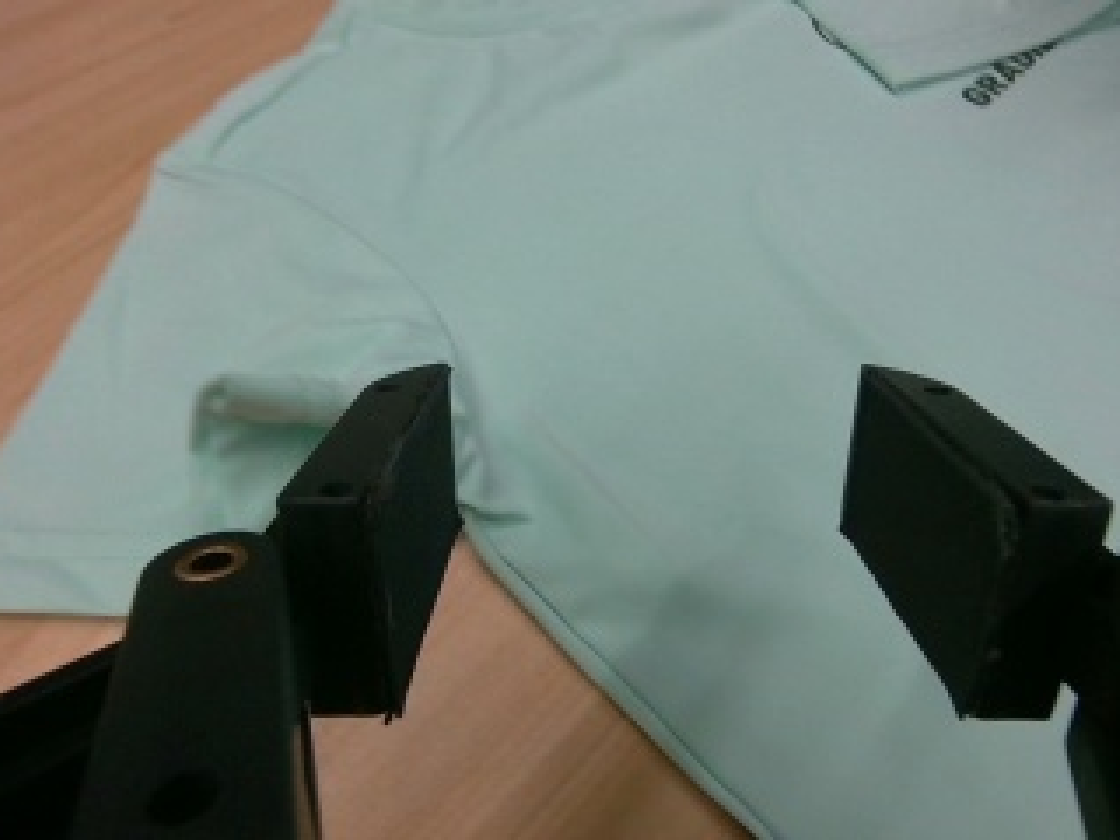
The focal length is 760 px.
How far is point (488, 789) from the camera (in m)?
0.131
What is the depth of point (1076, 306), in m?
0.189
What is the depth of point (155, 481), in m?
0.165
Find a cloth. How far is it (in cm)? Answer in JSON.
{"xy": [610, 201], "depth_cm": 21.2}
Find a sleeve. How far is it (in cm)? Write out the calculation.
Location: (253, 313)
Endpoints: (92, 614), (331, 218)
Apparent size = sqrt((331 - 92)^2 + (614 - 218)^2) = 463 px
Actual size: about 11.4 cm
Distance from the camera = focal length * actual size / apparent size = 760 * 11.4 / 463 = 18.7 cm
